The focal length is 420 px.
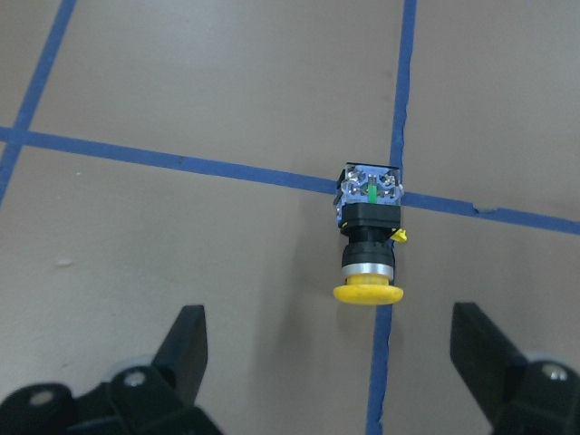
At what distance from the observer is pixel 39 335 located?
228mm

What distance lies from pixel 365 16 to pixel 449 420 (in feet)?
0.895

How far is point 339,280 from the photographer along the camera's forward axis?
10.02 inches

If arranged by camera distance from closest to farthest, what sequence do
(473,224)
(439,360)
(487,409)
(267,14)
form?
(487,409) < (439,360) < (473,224) < (267,14)

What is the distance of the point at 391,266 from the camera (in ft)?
0.766

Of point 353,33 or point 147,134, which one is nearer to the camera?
point 147,134

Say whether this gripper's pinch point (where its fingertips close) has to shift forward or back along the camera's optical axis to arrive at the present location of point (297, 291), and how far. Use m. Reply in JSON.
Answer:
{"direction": "forward", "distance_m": 0.091}

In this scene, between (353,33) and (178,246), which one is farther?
(353,33)

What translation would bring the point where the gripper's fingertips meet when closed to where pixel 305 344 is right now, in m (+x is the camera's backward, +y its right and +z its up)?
(-0.082, -0.007, -0.035)

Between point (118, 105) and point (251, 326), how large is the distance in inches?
6.39

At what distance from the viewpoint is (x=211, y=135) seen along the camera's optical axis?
0.887ft

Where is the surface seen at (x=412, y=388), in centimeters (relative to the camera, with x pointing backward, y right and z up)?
(-24.1, 6.6, -9.8)

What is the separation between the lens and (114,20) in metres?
0.286

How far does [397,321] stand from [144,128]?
0.643ft

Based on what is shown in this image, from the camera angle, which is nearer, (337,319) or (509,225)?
(337,319)

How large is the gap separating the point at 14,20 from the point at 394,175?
0.268m

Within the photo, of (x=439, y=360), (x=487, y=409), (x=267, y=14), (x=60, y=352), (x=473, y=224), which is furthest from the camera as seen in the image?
(x=267, y=14)

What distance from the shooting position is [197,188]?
0.260m

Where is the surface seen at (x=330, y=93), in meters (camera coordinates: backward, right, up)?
(-0.288, 0.022, 0.083)

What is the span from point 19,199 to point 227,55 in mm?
158

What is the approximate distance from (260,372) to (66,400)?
146 millimetres

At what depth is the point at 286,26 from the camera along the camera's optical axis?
0.299 m

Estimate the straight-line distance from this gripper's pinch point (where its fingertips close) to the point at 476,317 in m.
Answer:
0.052

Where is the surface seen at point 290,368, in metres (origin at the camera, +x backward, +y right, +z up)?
(-0.237, -0.004, -0.085)

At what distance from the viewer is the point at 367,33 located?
305mm

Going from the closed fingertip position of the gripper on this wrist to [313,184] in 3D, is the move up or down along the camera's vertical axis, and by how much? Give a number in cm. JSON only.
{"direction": "up", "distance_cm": 5.9}

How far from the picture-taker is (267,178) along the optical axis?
0.875 feet
